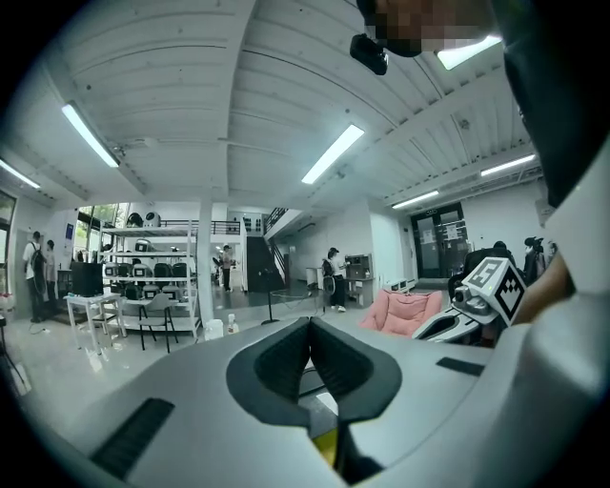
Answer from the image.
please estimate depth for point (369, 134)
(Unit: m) 1.661 m.
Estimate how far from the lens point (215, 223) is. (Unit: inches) 262.2 in.
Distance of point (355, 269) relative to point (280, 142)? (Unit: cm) 342.4 cm.
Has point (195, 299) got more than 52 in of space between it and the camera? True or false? True.
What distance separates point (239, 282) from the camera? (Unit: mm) 5391 mm.
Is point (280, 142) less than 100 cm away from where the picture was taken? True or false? False.
